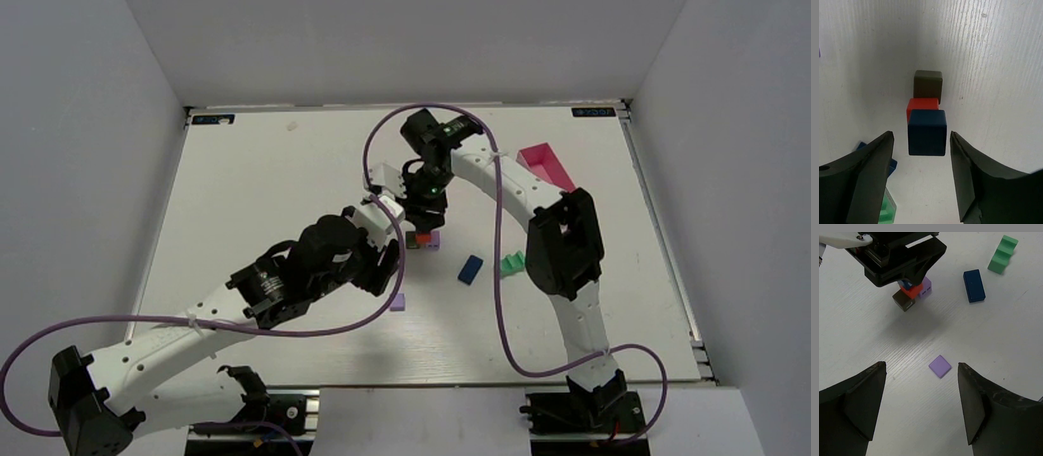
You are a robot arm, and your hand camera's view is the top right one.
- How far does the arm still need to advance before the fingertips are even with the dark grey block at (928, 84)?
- The dark grey block at (928, 84) is 5.8 centimeters ahead.
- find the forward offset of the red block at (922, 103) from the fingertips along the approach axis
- Estimated 3.8 centimeters.
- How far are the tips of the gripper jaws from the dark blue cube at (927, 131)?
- 1.2 centimeters, roughly.
